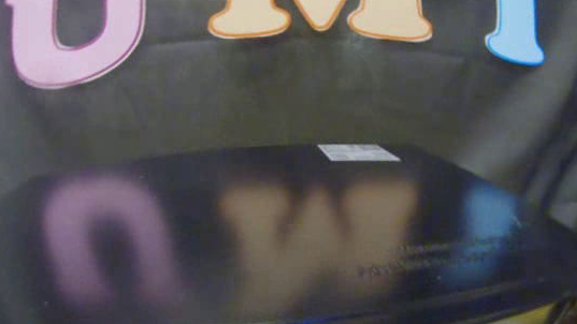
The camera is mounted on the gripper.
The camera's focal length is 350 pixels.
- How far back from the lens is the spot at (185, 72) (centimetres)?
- 52.8cm
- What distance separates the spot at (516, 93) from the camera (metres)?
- 0.597m
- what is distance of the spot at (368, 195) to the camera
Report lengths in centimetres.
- 15.8cm
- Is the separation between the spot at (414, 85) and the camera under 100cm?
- yes
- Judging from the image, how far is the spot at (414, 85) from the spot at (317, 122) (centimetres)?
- 18.5cm
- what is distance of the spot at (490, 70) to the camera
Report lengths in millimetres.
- 579mm
